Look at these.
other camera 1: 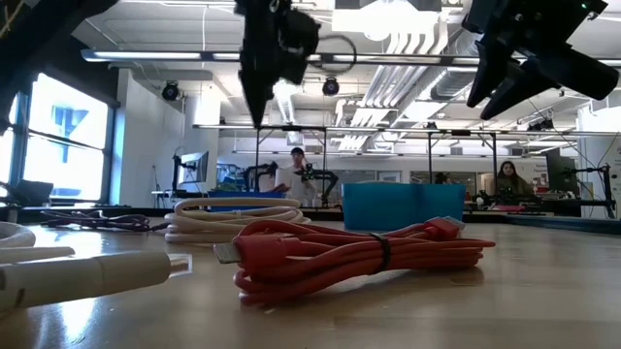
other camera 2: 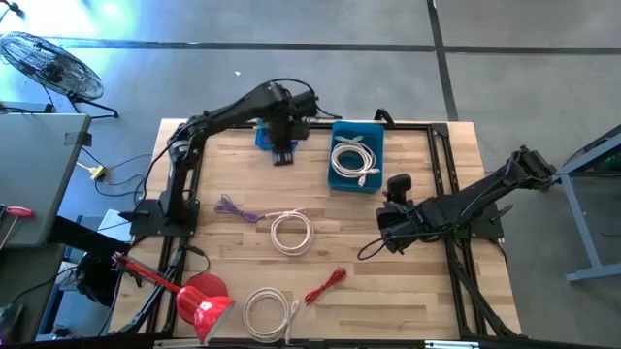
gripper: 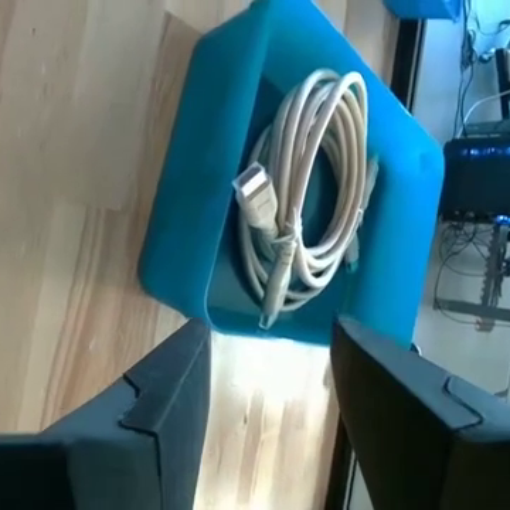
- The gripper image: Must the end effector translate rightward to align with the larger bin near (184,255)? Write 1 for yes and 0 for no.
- 0
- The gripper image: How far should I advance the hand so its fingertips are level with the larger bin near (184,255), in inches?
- around 4.9 inches
